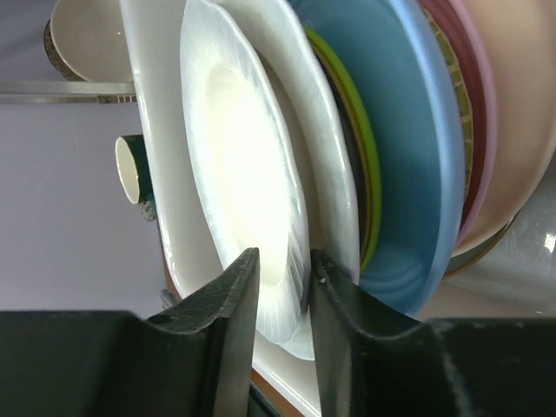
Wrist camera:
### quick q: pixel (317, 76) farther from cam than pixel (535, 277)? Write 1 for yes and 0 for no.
0

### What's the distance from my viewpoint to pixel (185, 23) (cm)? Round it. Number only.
20

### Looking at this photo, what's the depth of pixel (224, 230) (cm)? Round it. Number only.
26

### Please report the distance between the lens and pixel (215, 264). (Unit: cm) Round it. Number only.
31

